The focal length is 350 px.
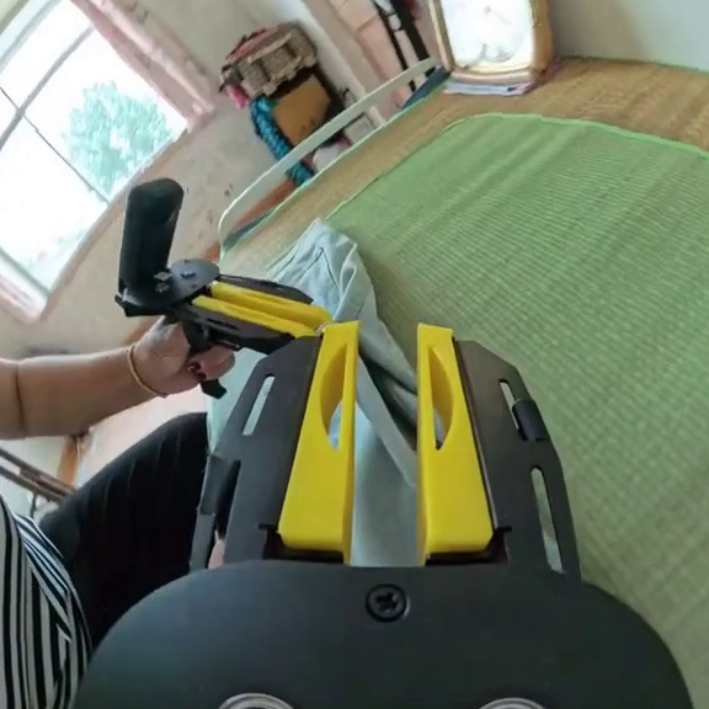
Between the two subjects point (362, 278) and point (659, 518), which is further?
point (362, 278)

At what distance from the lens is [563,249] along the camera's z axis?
32.3 cm

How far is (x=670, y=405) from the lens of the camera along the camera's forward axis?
191 mm

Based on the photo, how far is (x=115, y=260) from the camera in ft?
9.217

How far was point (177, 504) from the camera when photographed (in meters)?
0.444

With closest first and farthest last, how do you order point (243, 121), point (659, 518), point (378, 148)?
point (659, 518) < point (378, 148) < point (243, 121)

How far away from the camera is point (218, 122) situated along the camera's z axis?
2.425 m

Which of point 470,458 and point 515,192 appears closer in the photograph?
point 470,458

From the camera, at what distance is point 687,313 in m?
0.207

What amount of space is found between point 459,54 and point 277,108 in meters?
1.692

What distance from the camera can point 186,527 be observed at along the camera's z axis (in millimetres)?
441

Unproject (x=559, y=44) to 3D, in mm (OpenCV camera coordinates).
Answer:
(470, -741, 526)

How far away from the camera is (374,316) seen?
406 mm

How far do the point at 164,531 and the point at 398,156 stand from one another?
842mm

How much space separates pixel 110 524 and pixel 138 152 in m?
3.291

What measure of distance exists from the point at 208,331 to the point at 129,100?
3400mm

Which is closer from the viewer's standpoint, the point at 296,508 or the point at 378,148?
the point at 296,508

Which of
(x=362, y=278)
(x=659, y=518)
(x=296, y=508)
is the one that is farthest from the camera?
(x=362, y=278)

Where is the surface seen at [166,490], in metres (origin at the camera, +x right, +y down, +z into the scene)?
(-0.274, 0.196, 0.447)

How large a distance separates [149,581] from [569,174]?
2.736 feet

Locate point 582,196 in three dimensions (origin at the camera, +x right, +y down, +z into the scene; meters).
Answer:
(0.277, -0.194, 0.340)

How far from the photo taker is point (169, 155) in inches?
97.67

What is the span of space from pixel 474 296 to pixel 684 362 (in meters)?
0.226
